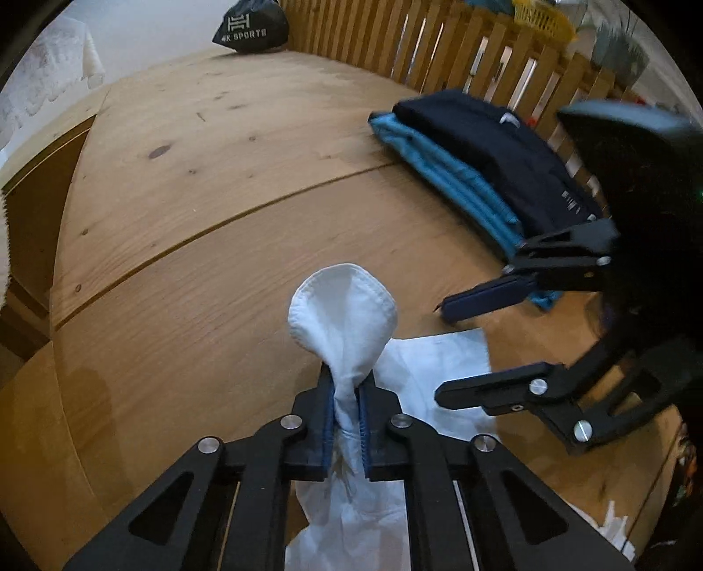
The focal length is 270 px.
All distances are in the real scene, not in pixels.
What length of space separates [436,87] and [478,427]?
63.5cm

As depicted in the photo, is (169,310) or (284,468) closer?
(284,468)

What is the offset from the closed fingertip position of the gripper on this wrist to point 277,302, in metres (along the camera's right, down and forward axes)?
(-0.043, -0.031, 0.031)

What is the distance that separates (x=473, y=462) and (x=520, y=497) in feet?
0.06

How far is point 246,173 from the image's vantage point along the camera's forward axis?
219 millimetres

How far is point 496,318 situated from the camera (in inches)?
7.21

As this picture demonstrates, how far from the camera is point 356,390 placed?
105mm

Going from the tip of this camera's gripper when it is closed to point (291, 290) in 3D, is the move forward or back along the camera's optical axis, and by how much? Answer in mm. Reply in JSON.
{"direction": "forward", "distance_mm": 36}

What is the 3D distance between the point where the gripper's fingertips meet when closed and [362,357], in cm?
2.7

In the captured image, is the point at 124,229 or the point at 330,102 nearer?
the point at 124,229

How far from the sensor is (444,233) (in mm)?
218

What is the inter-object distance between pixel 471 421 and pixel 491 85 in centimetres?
57.2

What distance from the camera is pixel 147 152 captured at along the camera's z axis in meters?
0.23

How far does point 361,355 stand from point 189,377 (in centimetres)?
10.0

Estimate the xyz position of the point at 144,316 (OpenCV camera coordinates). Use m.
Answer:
(-0.133, 0.012, 0.139)

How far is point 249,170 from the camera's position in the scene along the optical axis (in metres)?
0.22

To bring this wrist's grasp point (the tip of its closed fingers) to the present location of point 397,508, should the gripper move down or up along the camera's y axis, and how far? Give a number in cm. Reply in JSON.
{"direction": "down", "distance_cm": 7.4}

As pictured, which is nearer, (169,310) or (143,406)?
(143,406)

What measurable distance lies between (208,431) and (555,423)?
0.16m

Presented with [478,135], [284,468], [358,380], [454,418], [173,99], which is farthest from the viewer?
[173,99]

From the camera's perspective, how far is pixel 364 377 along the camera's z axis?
0.350ft

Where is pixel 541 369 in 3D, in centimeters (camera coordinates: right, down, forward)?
(8.0, 3.0, 8.9)

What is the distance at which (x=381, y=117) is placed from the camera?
0.24 meters

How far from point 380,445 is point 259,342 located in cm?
9.7

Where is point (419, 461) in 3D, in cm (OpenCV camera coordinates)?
(1.9, 4.4, 6.1)

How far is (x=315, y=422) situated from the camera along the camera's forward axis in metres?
0.08

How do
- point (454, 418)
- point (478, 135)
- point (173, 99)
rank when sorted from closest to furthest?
point (454, 418) → point (478, 135) → point (173, 99)
